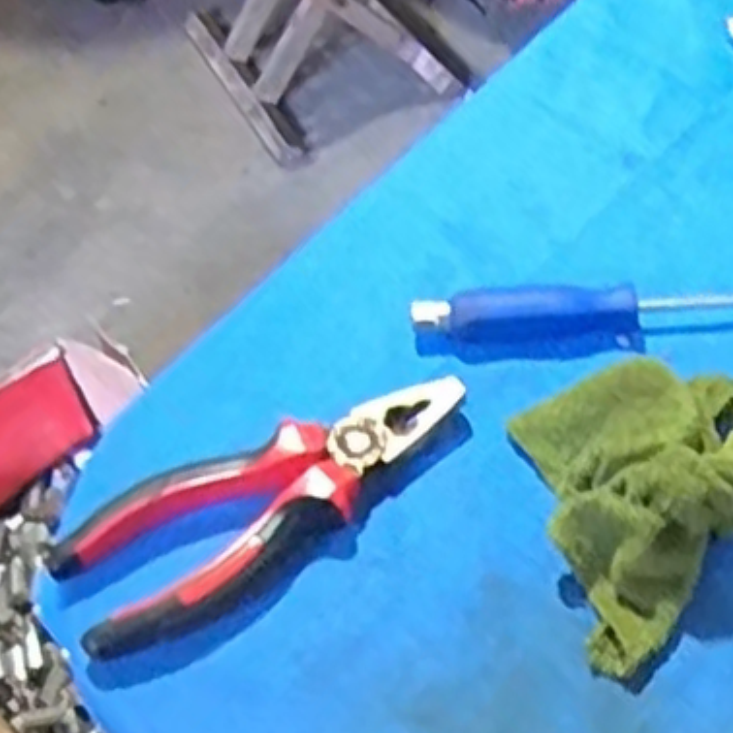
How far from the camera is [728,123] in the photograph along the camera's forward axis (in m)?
0.537

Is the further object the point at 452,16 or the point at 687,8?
the point at 452,16

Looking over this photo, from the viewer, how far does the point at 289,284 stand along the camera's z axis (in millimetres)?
493

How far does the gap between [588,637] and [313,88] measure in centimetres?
128.8

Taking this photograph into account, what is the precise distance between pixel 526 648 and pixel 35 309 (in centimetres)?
108.3

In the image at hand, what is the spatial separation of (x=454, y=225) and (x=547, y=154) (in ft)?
0.189

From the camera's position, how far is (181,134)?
1.499 meters

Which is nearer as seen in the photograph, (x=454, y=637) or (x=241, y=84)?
(x=454, y=637)

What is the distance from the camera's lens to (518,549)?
1.356ft

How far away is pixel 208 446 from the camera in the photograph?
0.443 meters

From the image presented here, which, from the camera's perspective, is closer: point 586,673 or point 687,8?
point 586,673

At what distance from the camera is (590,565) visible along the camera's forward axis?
394 millimetres

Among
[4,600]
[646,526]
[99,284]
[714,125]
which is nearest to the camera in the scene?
[646,526]

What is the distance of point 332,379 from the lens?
0.461 meters

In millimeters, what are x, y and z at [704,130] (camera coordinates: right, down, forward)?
(160, -112, 535)

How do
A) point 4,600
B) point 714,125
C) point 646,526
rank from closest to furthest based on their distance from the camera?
point 646,526
point 714,125
point 4,600

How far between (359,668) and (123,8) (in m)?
1.476

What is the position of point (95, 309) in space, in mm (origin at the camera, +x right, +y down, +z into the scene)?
(-317, -68, 1377)

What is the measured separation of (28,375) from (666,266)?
0.728 meters

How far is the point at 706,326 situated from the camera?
0.465m

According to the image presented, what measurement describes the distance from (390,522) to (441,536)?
0.020m

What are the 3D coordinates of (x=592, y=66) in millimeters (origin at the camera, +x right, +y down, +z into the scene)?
(114, -151, 569)

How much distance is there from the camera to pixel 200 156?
4.836 feet
